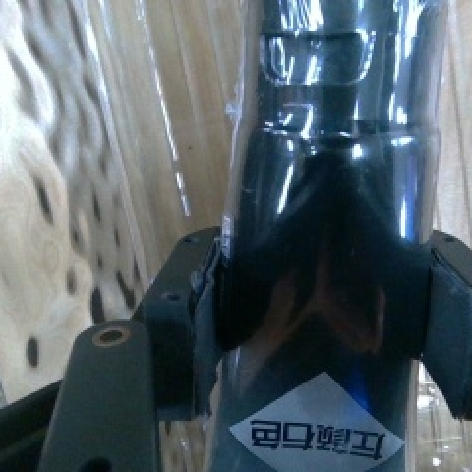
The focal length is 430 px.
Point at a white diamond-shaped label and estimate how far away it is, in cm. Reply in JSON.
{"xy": [315, 433], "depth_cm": 7.8}
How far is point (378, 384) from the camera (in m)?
0.08
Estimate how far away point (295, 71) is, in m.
0.07
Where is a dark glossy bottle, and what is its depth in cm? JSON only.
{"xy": [321, 315], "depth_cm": 7.5}
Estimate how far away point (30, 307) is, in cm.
8.3
